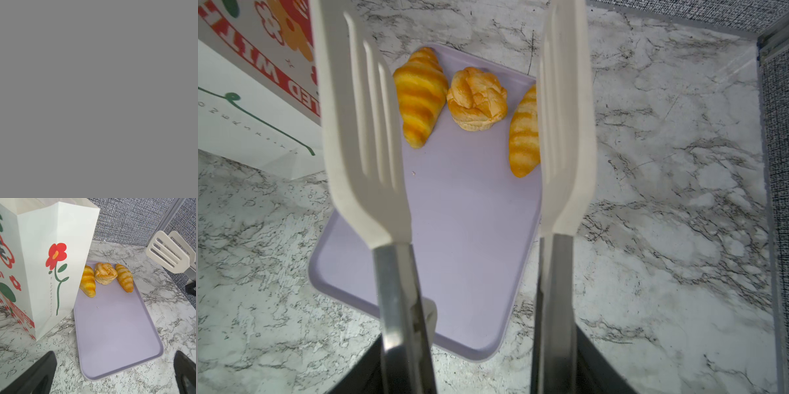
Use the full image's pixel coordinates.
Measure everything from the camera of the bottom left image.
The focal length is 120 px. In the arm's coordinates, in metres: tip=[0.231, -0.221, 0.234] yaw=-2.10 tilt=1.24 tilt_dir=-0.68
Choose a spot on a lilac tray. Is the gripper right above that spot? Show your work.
Lilac tray: pixel (113, 327)
Going straight down, the gripper lands at: (68, 389)
Offset right in the picture ≈ 0.102 m
Offset up in the picture ≈ 0.141 m
Picture right, in the arm's axes = (cos(yaw), sin(yaw)) = (cos(-2.10), sin(-2.10)) = (-0.505, -0.863)
Picture up, in the arm's axes = (-sin(yaw), cos(yaw)) = (0.863, -0.505)
Move = offset right × picture right + offset up × picture up = 0.102 × (-0.505, -0.863) + 0.141 × (0.863, -0.505) = (0.070, -0.159) m
New position = tip + move = (0.231, -0.221) + (0.070, -0.159) = (0.301, -0.380) m
Distance to move = √(0.070² + (-0.159)²) = 0.174 m
Lined up (within 0.02 m)? 0.174 ≥ 0.02, so no
